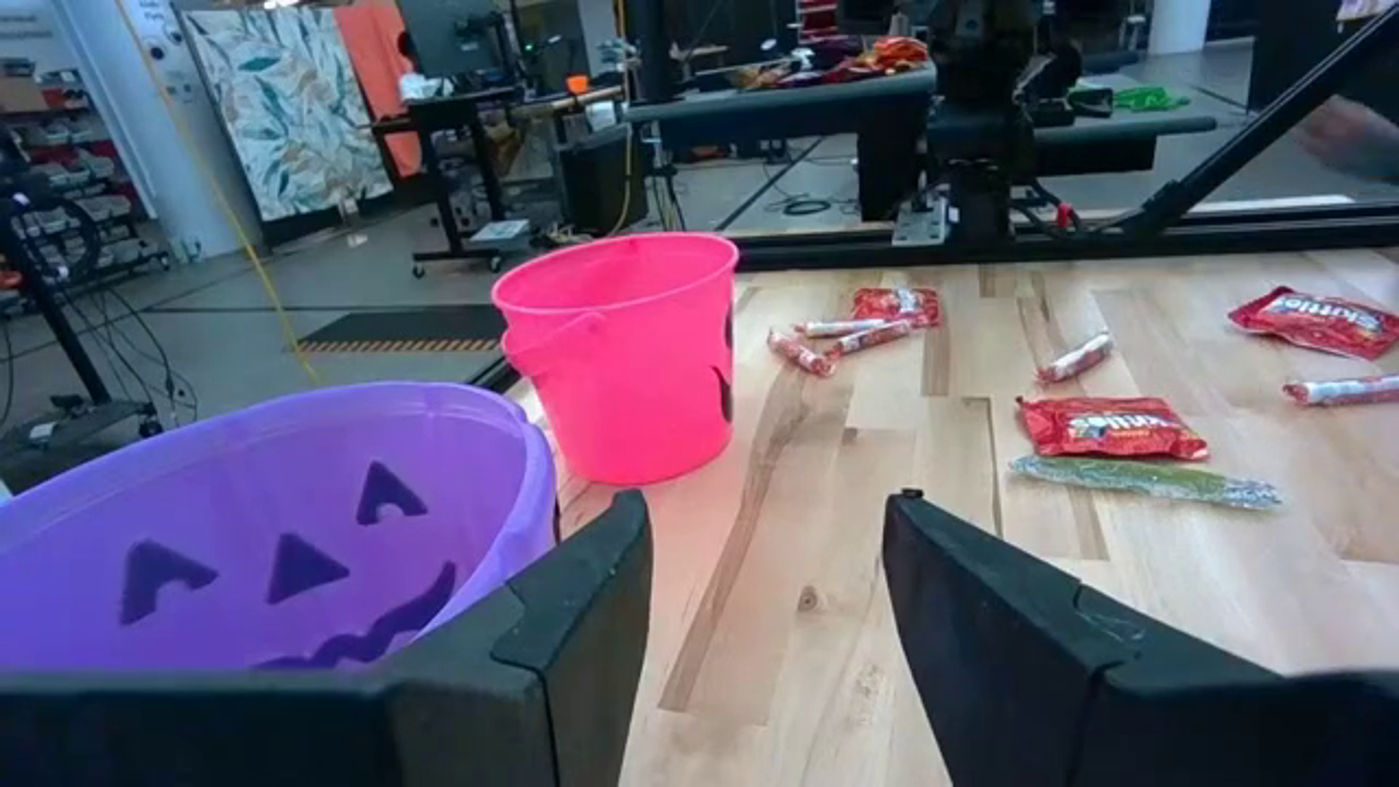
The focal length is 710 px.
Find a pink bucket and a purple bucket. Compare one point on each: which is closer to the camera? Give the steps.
Pink bucket: at (600, 339), depth ≈ 35.8 cm
Purple bucket: at (274, 538), depth ≈ 25.4 cm
Depths: 25.4 < 35.8
Closer to the camera: purple bucket
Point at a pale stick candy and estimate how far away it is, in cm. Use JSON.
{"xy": [1172, 482], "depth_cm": 35.2}
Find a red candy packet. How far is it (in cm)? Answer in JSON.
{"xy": [1120, 427], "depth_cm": 39.1}
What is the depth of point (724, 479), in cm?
41.0
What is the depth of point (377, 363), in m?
3.14
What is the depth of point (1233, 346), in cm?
46.8
